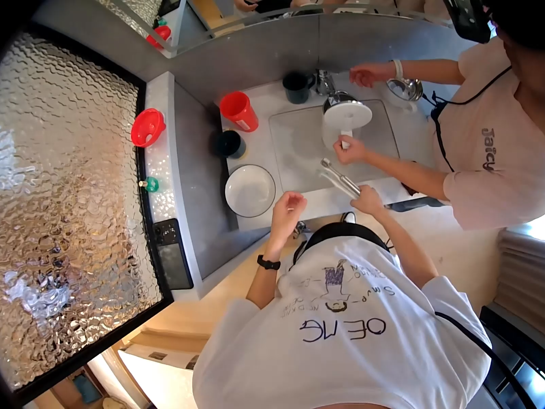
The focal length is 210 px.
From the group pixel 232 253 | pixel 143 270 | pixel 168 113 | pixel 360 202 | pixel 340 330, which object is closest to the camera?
pixel 340 330

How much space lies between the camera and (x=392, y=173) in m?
0.541

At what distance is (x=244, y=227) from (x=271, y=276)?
302 mm

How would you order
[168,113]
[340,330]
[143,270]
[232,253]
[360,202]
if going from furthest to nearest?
[232,253] > [360,202] > [168,113] > [143,270] > [340,330]

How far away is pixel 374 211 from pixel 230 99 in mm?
507

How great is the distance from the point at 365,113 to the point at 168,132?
1.606 ft

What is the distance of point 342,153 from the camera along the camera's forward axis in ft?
1.879

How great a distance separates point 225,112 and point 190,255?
41.0 cm

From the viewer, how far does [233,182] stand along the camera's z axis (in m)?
0.720

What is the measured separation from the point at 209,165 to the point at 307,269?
49.1 cm

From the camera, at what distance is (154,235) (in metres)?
0.437

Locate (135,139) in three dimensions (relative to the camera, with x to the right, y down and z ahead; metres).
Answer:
(-0.331, -0.162, 0.411)

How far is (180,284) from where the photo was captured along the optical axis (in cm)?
42.6

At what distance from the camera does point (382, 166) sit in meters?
0.548

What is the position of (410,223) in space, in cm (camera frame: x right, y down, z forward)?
(132.0, 16.6, 170.1)

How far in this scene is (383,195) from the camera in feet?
2.061

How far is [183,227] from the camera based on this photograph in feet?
1.476

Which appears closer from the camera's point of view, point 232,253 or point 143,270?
point 143,270

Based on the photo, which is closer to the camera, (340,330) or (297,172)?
(340,330)

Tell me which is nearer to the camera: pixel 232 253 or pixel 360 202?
pixel 360 202

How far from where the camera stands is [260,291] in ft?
1.510

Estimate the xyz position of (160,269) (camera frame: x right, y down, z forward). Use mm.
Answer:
(-272, 151, 435)

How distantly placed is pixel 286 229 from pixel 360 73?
522 mm
